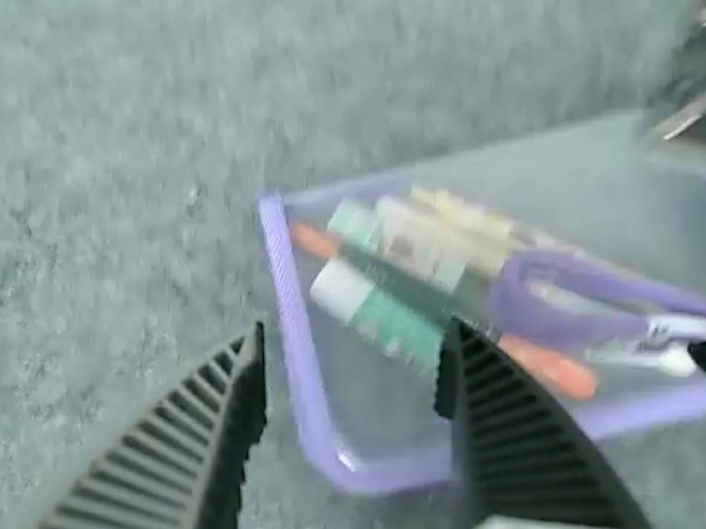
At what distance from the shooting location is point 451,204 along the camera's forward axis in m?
0.30

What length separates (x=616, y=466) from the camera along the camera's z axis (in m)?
0.27

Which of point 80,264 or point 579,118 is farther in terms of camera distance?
point 579,118

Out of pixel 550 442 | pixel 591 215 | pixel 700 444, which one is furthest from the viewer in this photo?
pixel 591 215

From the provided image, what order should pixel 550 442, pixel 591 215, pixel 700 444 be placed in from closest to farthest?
pixel 550 442
pixel 700 444
pixel 591 215

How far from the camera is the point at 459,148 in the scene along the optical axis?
0.31 metres

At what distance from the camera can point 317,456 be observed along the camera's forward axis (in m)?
0.27

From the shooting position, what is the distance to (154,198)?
0.30 meters

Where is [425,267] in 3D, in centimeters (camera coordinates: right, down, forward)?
(3.1, 0.1, 29.2)

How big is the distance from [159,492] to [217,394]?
2.3 cm

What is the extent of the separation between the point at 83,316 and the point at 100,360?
0.02m

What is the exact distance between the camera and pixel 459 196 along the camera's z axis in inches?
11.93

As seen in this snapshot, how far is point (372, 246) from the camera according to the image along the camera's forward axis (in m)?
0.29

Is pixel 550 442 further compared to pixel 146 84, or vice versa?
pixel 146 84

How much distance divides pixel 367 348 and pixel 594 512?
198 mm

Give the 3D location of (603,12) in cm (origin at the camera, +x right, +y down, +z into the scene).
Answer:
(12.4, -12.5, 33.4)

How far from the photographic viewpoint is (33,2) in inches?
12.77

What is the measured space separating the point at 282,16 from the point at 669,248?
0.691 ft

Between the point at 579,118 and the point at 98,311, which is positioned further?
the point at 579,118

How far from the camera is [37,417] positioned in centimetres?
26.8

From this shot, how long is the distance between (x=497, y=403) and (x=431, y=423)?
0.17 m

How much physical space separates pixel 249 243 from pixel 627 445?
0.18 meters

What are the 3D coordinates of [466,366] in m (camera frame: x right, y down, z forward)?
(0.020, 0.018, 0.119)
